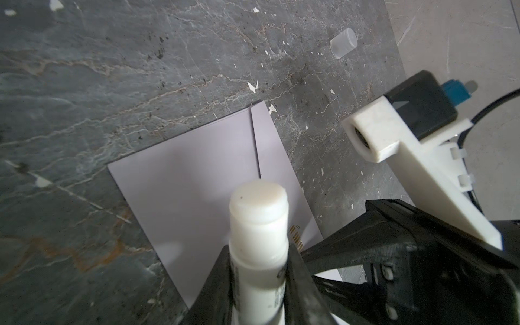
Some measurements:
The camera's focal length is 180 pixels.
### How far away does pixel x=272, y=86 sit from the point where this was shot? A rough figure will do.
~0.16 metres

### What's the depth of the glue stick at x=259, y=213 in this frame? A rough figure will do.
~0.06 metres

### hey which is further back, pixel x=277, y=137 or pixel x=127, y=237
Pixel x=277, y=137

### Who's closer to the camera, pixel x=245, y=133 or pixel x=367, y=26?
Pixel x=245, y=133

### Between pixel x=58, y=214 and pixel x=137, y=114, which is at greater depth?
Pixel x=137, y=114

